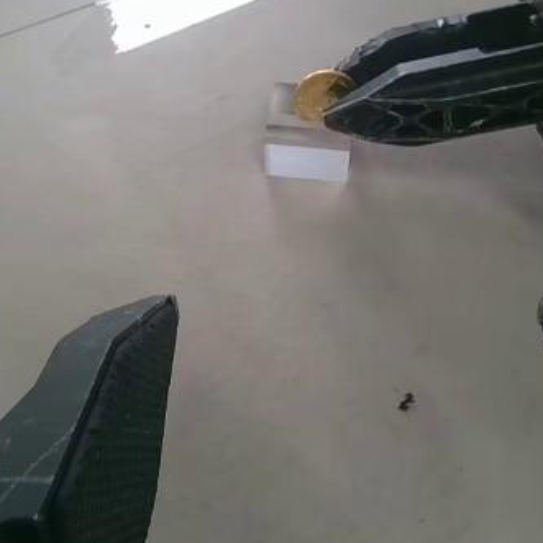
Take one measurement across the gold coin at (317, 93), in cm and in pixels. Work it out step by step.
Actual span ≈ 1.9 cm
Endpoints: (299, 115), (338, 71)
Apparent span = √((338 - 299)² + (115 - 71)²) = 59 px
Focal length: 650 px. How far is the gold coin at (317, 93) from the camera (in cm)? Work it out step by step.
Distance from the camera = focal length × actual span / apparent span = 650 × 1.9 / 59 = 20.9 cm
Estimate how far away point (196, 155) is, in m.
0.230
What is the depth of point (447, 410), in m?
0.172
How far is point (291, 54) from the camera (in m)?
0.266
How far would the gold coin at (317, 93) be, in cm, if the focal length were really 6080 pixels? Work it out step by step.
Distance from the camera = focal length × actual span / apparent span = 6080 × 1.9 / 59 = 195.8 cm
